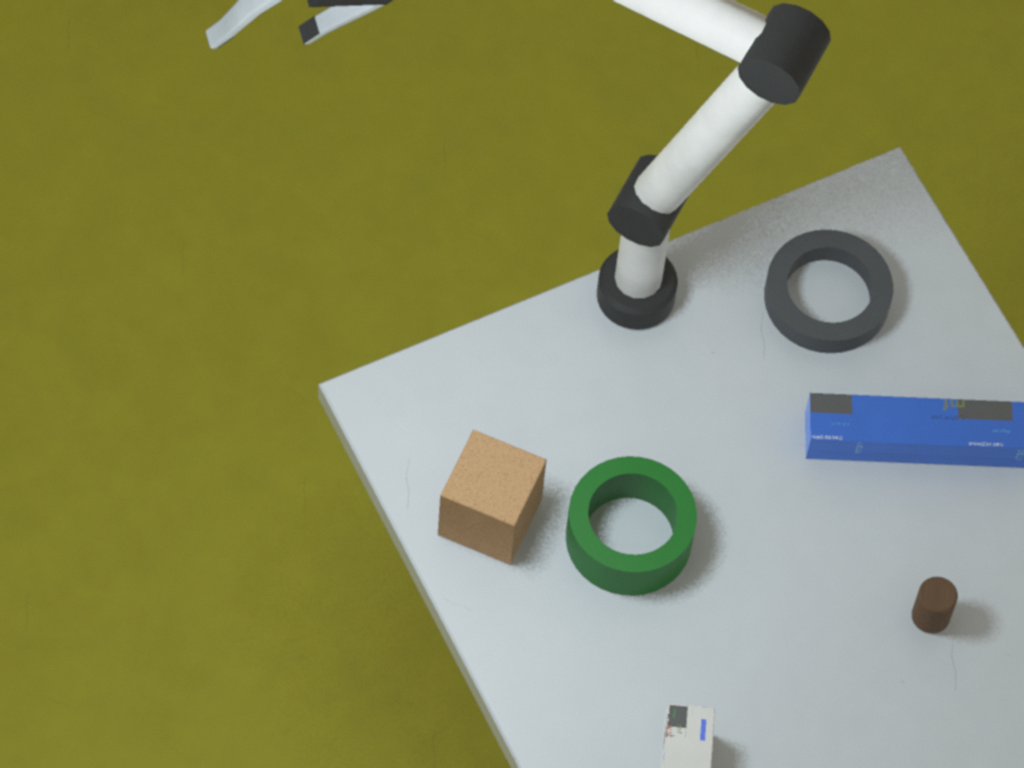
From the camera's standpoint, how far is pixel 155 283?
4.362m

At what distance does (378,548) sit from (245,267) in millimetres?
383

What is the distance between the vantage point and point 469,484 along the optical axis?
3221 mm

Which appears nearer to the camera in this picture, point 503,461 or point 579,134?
point 503,461

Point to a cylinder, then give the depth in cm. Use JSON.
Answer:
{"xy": [934, 605], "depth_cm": 322.4}

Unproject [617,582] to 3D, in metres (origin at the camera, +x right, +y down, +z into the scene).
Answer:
(0.089, 0.167, 3.246)

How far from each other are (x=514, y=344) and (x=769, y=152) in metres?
1.169

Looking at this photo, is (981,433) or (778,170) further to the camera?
(778,170)

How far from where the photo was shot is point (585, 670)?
10.606 ft

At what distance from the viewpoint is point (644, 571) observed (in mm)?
3225

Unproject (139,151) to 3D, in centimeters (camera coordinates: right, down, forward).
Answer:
(-43.0, -26.8, 444.2)

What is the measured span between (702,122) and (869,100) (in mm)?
1466

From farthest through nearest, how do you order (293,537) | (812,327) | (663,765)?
(293,537) → (812,327) → (663,765)

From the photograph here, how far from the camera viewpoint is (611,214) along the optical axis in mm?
3242

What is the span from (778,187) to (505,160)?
1.043ft

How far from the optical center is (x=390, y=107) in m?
4.485

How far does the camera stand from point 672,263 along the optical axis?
3419mm

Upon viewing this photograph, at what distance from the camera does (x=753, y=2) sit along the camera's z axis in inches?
180.15
